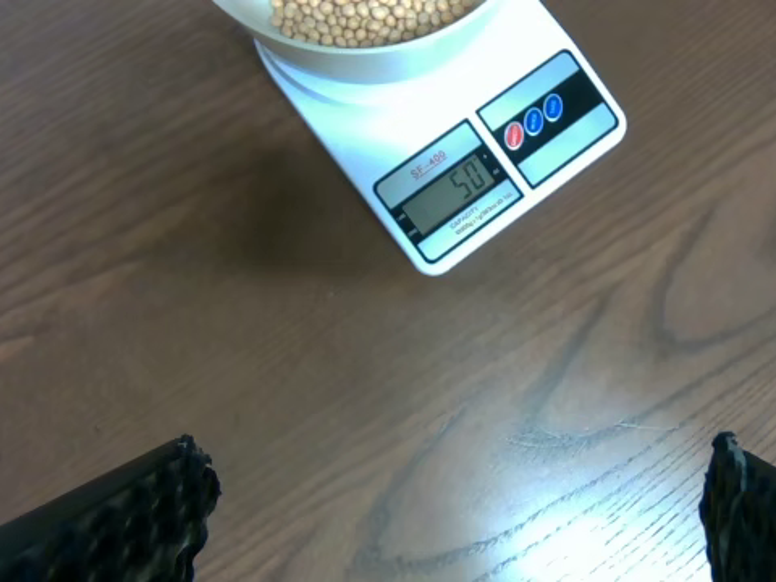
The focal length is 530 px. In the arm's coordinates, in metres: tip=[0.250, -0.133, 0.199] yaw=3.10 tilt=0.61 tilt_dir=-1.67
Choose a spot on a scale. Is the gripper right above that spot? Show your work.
Scale: pixel (461, 143)
Going straight down, the gripper lands at: (446, 404)
Gap right in the picture ≈ 0.006 m
Gap up in the picture ≈ 0.146 m
Picture right, in the arm's axes = (cos(yaw), sin(yaw)) = (cos(3.10), sin(3.10)) = (-0.999, 0.042)
Picture up, in the arm's axes = (-sin(yaw), cos(yaw)) = (-0.042, -0.999)
Move = gap right × picture right + gap up × picture up = 0.006 × (-0.999, 0.042) + 0.146 × (-0.042, -0.999) = (-0.012, -0.146) m
New position = tip + move = (0.250, -0.133) + (-0.012, -0.146) = (0.238, -0.279) m
Length of the move = √((-0.012)² + (-0.146)²) = 0.146 m
Lined up (within 0.02 m)? 0.146 ≥ 0.02, so no
